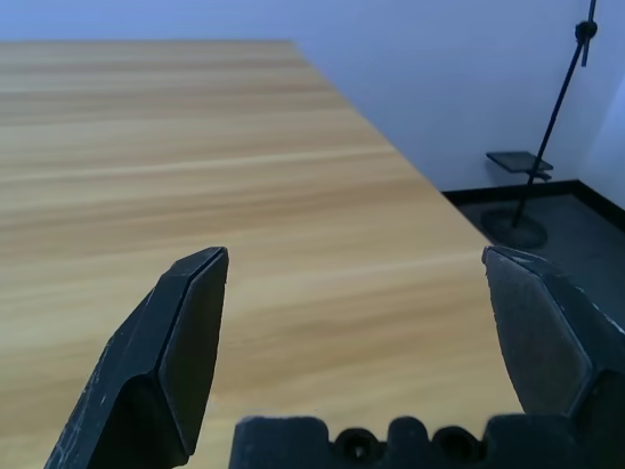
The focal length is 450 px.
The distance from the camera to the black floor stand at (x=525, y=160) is 192.0cm.
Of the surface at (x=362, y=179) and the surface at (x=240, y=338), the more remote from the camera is the surface at (x=362, y=179).
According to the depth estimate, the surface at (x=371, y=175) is 49.6cm from the camera.
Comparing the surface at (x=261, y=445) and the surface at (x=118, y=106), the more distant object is the surface at (x=118, y=106).
